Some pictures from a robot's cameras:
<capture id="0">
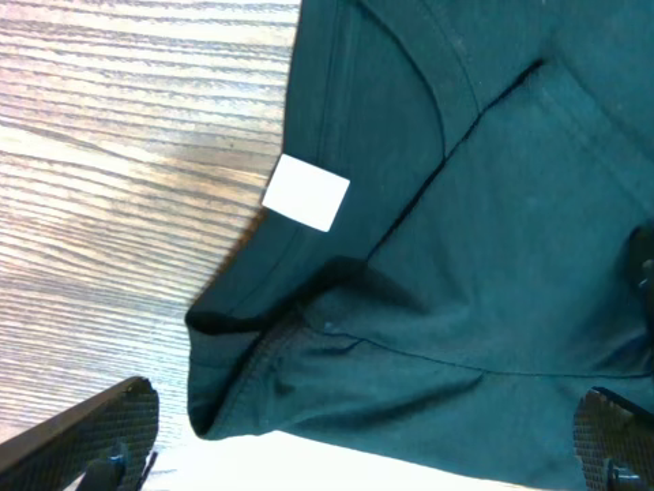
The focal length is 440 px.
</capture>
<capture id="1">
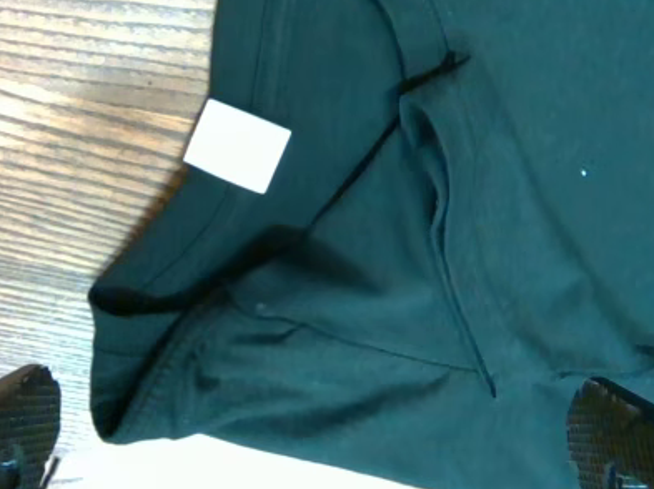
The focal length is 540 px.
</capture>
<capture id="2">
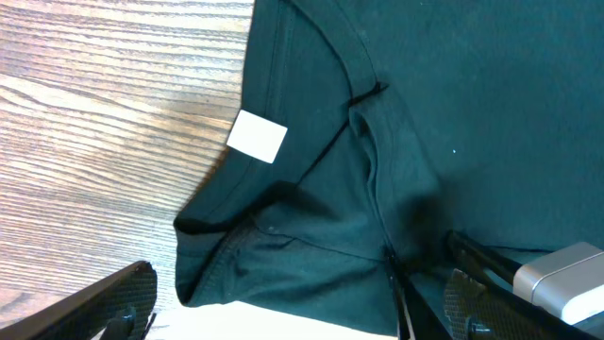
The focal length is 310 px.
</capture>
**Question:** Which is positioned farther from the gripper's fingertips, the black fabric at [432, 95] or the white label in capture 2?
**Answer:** The black fabric.

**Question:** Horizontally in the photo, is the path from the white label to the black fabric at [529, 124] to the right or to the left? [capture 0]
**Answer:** Right.

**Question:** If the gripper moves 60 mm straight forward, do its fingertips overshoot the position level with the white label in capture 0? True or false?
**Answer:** False.

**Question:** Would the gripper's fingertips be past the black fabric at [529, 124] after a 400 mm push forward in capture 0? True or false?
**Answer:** True.

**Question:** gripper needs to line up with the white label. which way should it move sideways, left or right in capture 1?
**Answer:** Left.

